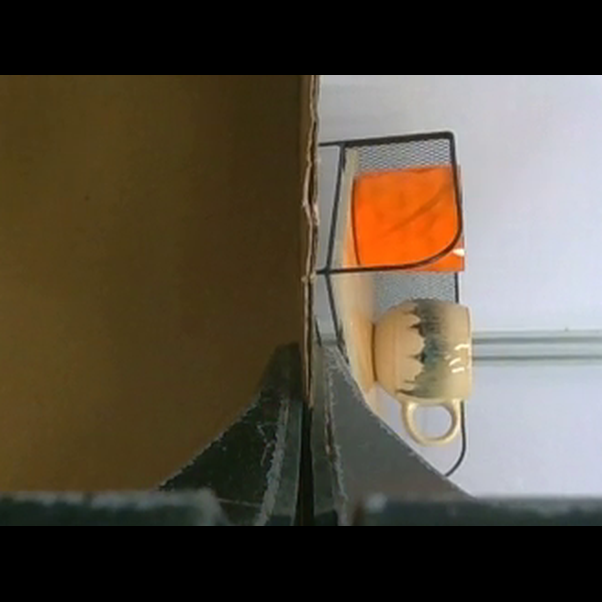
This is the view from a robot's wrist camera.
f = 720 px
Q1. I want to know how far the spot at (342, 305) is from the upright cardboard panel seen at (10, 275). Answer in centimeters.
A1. 37.2 cm

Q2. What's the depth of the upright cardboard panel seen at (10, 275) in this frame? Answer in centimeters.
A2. 17.7 cm

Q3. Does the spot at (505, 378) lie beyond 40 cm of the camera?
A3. yes

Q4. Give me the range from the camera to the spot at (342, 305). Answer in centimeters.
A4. 53.4 cm

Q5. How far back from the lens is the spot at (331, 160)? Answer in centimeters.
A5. 59.9 cm

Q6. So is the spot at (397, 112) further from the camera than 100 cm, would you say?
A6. no

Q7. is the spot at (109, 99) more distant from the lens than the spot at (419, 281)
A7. no

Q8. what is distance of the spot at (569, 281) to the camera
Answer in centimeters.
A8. 77.4 cm

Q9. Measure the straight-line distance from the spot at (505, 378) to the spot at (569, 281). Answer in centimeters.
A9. 13.1 cm

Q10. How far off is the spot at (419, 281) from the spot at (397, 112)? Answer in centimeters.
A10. 16.8 cm

